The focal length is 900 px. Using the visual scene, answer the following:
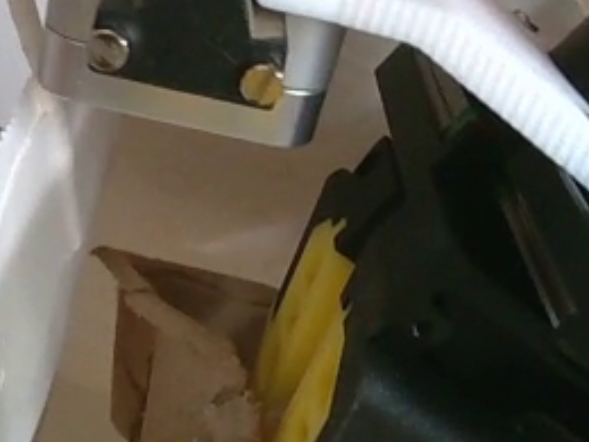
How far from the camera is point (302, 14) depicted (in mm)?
109

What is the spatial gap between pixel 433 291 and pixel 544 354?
17 mm

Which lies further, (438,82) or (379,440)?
(438,82)

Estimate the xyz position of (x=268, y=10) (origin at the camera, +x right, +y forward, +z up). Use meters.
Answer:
(-0.003, 0.110, 0.026)

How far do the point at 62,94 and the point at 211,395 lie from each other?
0.091 metres

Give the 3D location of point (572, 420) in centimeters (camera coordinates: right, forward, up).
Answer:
(4.0, 13.6, -2.9)

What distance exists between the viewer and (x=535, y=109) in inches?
4.56

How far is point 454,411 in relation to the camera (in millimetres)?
131

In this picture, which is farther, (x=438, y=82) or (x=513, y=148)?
(x=438, y=82)

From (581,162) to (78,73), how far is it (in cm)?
6.6

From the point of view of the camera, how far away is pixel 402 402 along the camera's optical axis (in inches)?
5.02

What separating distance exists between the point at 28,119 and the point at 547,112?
0.073 meters

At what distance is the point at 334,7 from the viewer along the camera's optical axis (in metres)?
0.108

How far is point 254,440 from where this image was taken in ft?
0.585

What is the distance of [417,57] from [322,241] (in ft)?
0.125

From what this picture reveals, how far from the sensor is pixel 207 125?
0.381 ft

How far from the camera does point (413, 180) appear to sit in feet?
0.463

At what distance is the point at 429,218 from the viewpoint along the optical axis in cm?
13.1

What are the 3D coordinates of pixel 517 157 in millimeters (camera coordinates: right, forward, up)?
(31, 129, 9)

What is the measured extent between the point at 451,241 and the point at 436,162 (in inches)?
0.73
